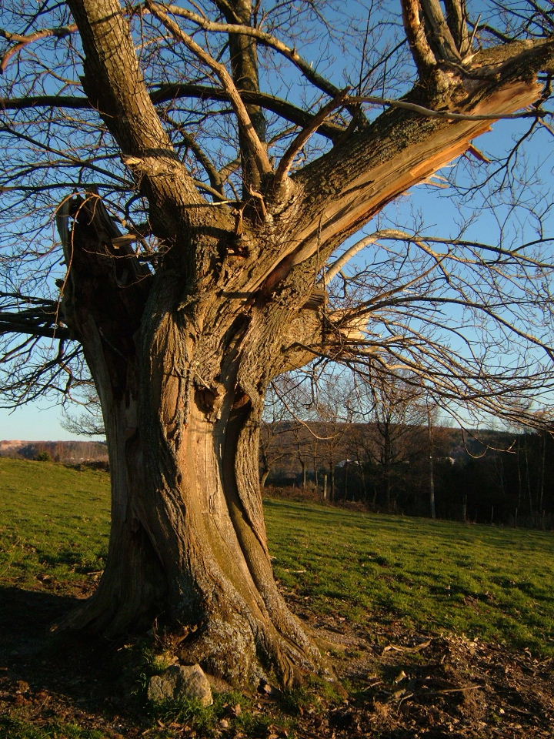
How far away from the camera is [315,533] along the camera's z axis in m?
14.6

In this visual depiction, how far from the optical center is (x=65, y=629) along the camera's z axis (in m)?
5.05

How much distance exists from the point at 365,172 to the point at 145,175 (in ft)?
6.13

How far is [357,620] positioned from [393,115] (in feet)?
18.2

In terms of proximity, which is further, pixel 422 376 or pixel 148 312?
pixel 422 376

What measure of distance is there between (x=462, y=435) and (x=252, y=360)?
265cm

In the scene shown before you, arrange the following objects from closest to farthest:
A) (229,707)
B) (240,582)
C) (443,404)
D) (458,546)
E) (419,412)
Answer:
1. (229,707)
2. (240,582)
3. (443,404)
4. (419,412)
5. (458,546)

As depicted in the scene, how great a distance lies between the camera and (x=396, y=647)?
5871 mm

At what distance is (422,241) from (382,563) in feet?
21.8

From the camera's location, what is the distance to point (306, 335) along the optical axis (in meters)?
5.86

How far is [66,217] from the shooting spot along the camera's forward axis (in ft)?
16.8

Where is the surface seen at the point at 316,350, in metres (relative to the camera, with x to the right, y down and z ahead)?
(0.40, -0.19, 5.84)

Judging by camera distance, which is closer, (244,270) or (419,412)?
(244,270)

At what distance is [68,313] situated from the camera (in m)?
5.35

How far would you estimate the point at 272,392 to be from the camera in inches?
286

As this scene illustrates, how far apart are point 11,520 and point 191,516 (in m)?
8.86

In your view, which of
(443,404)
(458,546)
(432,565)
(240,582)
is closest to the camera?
(240,582)

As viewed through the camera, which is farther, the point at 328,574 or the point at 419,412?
the point at 328,574

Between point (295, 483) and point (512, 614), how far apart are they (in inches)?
1299

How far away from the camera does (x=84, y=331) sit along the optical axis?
5.31m

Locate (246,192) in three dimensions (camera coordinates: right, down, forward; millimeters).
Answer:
(-263, -1534, 4969)

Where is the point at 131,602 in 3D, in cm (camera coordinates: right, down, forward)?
(-124, 198, 488)

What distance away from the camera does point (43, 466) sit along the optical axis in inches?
1056
